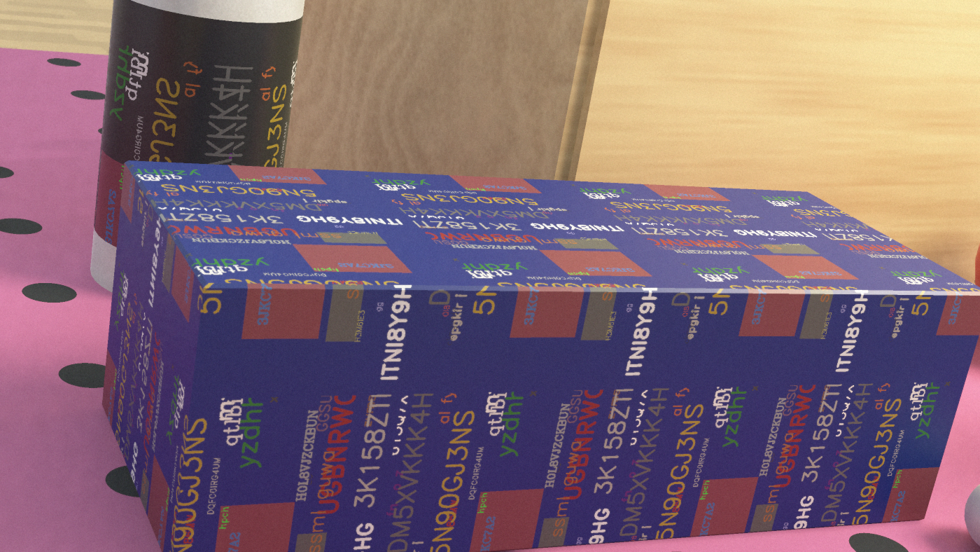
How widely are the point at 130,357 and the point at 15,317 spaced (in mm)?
91

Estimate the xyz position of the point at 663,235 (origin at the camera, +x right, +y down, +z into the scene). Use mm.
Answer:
(45, -11, 385)

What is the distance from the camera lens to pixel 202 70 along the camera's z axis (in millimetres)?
435

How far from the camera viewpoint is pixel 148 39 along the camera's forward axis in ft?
1.43

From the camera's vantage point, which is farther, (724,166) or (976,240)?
(976,240)

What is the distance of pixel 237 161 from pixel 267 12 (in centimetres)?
4.6

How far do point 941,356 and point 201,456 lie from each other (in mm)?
193

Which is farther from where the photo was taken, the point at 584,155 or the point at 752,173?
the point at 752,173

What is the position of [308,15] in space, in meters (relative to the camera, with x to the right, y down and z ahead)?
(-0.072, -0.104, 0.596)

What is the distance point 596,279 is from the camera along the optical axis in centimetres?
34.1

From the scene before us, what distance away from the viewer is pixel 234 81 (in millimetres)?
439

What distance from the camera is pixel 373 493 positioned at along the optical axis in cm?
33.2

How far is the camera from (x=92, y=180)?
1.850 feet

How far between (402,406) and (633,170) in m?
0.18

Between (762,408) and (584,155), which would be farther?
(584,155)

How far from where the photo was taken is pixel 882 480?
39.5cm

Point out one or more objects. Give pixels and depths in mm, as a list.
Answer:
- box (517, 361): 334 mm

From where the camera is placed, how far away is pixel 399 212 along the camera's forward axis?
36.4cm
